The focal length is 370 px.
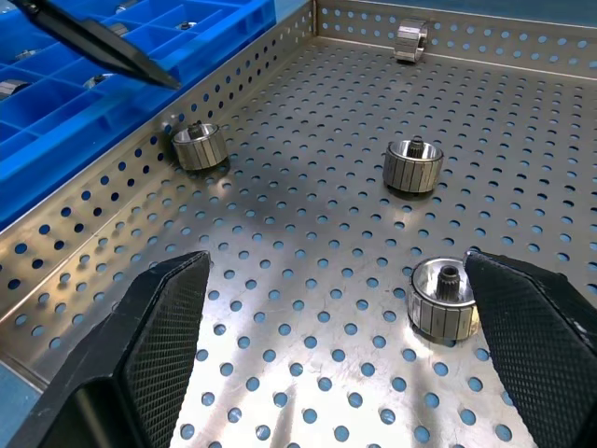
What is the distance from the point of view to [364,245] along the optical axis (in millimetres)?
222

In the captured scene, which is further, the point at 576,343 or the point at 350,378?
the point at 350,378

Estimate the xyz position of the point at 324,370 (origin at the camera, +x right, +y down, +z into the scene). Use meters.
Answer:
(0.015, 0.068, 0.176)

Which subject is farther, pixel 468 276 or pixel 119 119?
pixel 119 119

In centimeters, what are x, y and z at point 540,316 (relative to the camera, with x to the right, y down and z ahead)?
(4.8, 1.7, 7.1)

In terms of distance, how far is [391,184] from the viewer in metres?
0.242

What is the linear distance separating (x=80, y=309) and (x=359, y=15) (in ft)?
1.258

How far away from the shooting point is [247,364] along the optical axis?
0.179 m

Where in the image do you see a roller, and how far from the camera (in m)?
[443,298], 0.176 m

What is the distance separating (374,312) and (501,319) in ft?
0.362

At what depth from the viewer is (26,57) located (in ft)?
1.187

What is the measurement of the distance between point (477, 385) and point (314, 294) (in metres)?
0.087

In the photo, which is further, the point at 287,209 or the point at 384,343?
the point at 287,209

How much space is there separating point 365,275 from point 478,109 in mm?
193

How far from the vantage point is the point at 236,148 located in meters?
0.294

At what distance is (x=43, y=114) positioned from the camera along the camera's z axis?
0.999 ft

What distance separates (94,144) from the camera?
9.23 inches

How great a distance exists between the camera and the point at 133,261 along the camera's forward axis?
227 mm
